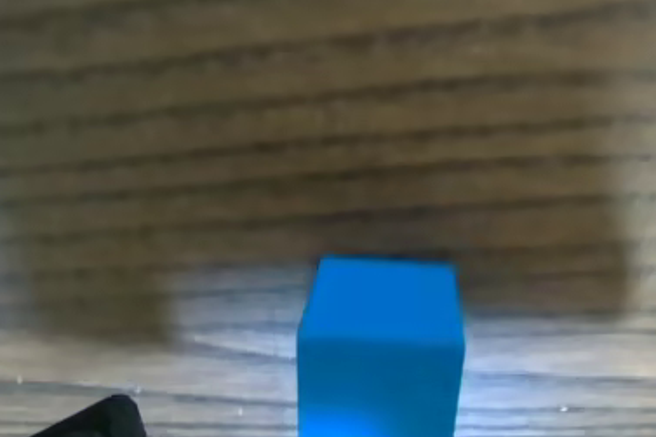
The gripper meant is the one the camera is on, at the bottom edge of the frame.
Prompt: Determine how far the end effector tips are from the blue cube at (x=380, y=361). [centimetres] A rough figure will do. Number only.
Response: 2

